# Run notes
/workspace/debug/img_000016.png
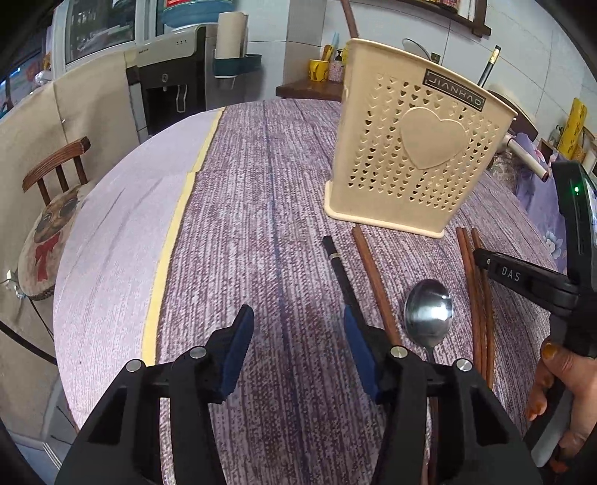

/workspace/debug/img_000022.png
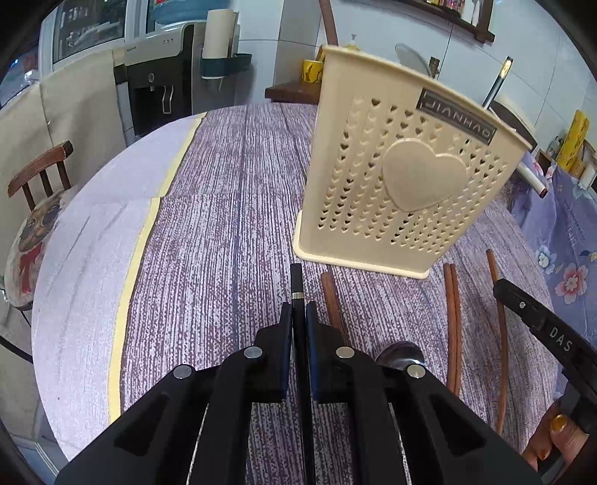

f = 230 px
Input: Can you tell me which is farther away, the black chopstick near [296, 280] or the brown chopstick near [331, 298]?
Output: brown chopstick
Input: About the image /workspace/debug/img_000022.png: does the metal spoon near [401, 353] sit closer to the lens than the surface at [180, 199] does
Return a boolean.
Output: true
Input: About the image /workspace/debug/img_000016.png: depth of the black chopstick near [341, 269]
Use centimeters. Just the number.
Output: 16.8
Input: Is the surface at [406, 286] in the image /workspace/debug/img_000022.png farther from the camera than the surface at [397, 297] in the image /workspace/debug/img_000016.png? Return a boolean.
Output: true
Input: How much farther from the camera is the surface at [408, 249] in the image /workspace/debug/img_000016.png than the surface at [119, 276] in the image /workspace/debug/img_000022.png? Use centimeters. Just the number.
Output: 4.4
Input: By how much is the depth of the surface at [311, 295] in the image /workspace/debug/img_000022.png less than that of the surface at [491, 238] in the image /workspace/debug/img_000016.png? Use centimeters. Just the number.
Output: 5.5
